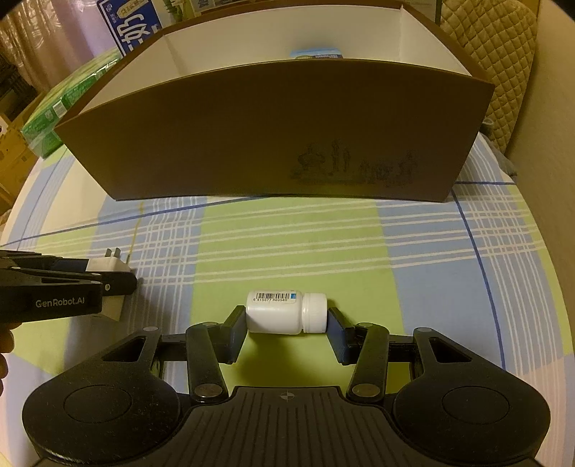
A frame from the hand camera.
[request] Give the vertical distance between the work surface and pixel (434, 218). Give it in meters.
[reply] About 0.00 m
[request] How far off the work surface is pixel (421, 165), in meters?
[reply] About 0.04 m
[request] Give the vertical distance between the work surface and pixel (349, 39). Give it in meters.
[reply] About 0.06 m
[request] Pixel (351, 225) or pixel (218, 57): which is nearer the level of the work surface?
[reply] Pixel (351, 225)
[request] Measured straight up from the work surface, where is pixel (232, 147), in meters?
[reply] About 0.06 m
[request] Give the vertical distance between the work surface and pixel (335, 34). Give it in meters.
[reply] About 0.06 m
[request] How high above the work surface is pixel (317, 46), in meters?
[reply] About 0.05 m
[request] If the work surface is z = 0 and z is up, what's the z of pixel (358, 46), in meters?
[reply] About 0.05 m
